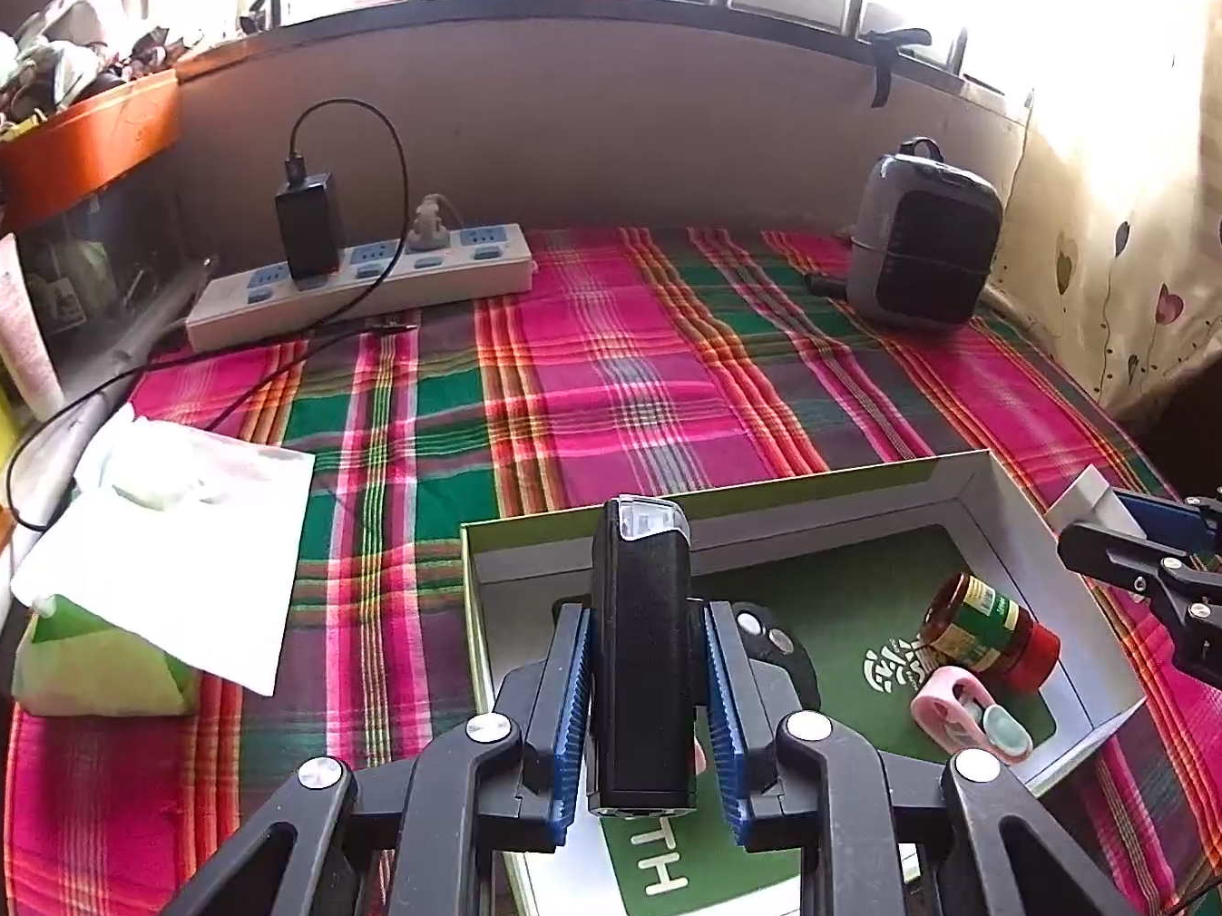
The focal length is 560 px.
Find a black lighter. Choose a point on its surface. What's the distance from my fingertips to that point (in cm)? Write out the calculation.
Where the fingertips would meet: pixel (639, 622), depth ≈ 13.1 cm
Black lighter: pixel (639, 763), depth ≈ 8.8 cm
Ahead = object depth - fingertip depth = 8.8 - 13.1 = -4.3 cm
Right of the fingertips ≈ 0.0 cm
Down from the fingertips ≈ 1.5 cm
Distance = √(ahead² + right² + down²) = √((-4.3)² + 0.0² + 1.5²) = 4.6 cm
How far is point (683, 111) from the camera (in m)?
0.437
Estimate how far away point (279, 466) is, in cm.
21.9
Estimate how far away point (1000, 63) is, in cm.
41.7
